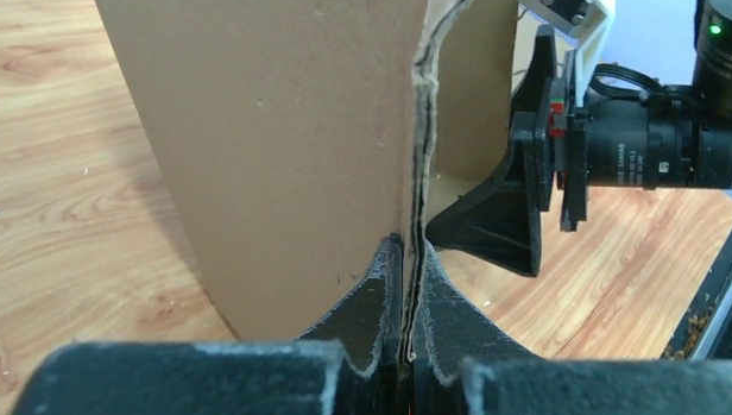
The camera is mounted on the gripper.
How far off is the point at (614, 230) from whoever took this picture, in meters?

approx. 0.552 m

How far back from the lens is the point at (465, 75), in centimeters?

approx. 35.1 cm

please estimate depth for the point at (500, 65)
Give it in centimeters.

approx. 33.8 cm

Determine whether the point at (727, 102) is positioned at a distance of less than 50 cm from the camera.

yes

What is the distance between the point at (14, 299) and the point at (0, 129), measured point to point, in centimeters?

approx. 15.7 cm

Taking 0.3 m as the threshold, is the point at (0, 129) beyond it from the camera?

yes

